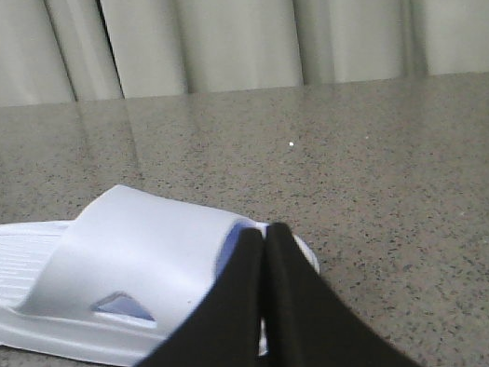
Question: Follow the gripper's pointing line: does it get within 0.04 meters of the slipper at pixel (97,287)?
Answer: No

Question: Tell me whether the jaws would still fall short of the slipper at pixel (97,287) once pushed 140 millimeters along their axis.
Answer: No

